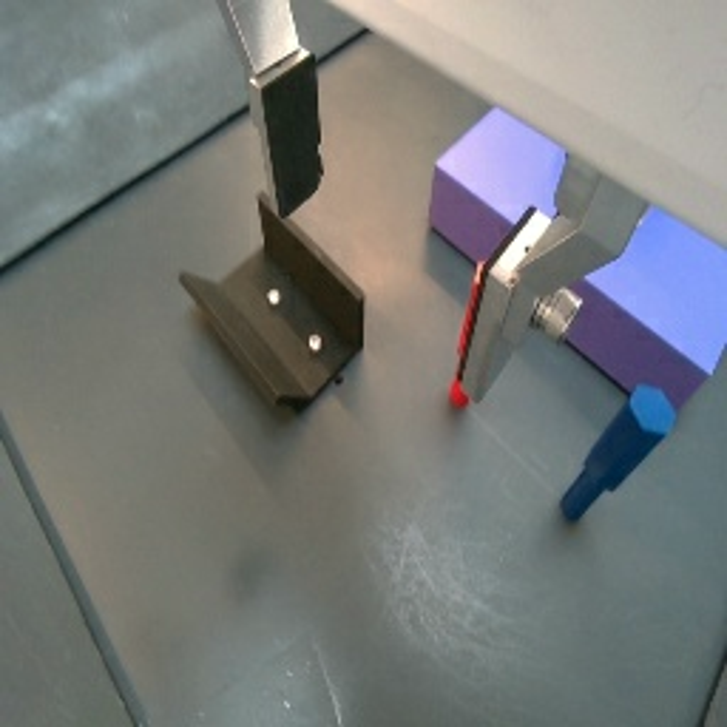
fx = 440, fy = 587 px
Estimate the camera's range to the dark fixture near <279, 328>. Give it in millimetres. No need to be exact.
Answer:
360
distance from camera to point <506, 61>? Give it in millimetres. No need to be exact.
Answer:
68
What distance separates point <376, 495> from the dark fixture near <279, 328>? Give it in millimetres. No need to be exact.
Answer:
129
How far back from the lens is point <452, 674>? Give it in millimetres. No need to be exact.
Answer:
259
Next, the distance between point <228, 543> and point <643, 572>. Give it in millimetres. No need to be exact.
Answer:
271
